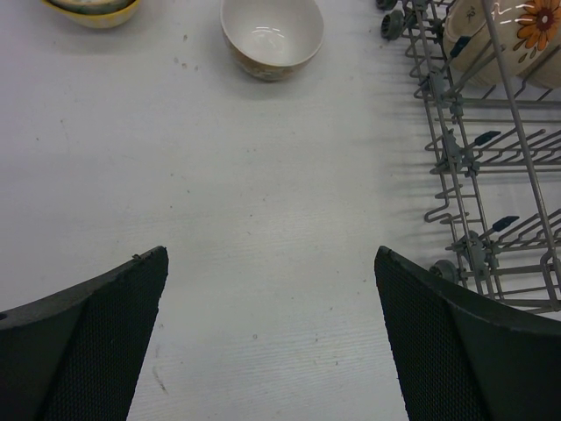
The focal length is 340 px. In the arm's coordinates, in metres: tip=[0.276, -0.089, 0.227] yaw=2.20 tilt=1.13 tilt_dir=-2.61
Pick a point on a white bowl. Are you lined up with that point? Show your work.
White bowl: pixel (273, 37)
Spot straight below the gripper: (233, 293)
Gap right in the image ≈ 0.036 m
Gap up in the image ≈ 0.313 m
Image right, in the arm's axes = (cos(yaw), sin(yaw)) = (cos(2.20), sin(2.20)) = (-0.589, 0.808)
Image up, in the arm's axes = (-sin(yaw), cos(yaw)) = (-0.808, -0.589)
Move = gap right · image right + gap up · image up = 0.036 · (-0.589, 0.808) + 0.313 · (-0.808, -0.589) = (-0.274, -0.155) m
Target = tip + move = (0.276, -0.089) + (-0.274, -0.155) = (0.002, -0.244) m
Distance to move = √((-0.274)² + (-0.155)²) = 0.315 m
Lined up (within 0.02 m)? 0.315 ≥ 0.02, so no
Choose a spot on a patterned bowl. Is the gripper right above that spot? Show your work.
Patterned bowl: pixel (527, 24)
Spot straight below the gripper: (233, 293)
Gap right in the image ≈ 0.268 m
Gap up in the image ≈ 0.255 m
Image right, in the arm's axes = (cos(yaw), sin(yaw)) = (cos(2.20), sin(2.20)) = (-0.589, 0.808)
Image up, in the arm's axes = (-sin(yaw), cos(yaw)) = (-0.808, -0.589)
Move = gap right · image right + gap up · image up = 0.268 · (-0.589, 0.808) + 0.255 · (-0.808, -0.589) = (-0.364, 0.066) m
Target = tip + move = (0.276, -0.089) + (-0.364, 0.066) = (-0.088, -0.023) m
Distance to move = √((-0.364)² + 0.066²) = 0.370 m
Lined up (within 0.02 m)? 0.370 ≥ 0.02, so no
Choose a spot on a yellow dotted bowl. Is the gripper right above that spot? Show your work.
Yellow dotted bowl: pixel (114, 19)
Spot straight below the gripper: (233, 293)
Gap right in the image ≈ -0.140 m
Gap up in the image ≈ 0.275 m
Image right, in the arm's axes = (cos(yaw), sin(yaw)) = (cos(2.20), sin(2.20)) = (-0.589, 0.808)
Image up, in the arm's axes = (-sin(yaw), cos(yaw)) = (-0.808, -0.589)
Move = gap right · image right + gap up · image up = -0.140 · (-0.589, 0.808) + 0.275 · (-0.808, -0.589) = (-0.140, -0.275) m
Target = tip + move = (0.276, -0.089) + (-0.140, -0.275) = (0.136, -0.364) m
Distance to move = √((-0.140)² + (-0.275)²) = 0.309 m
Lined up (within 0.02 m)? 0.309 ≥ 0.02, so no
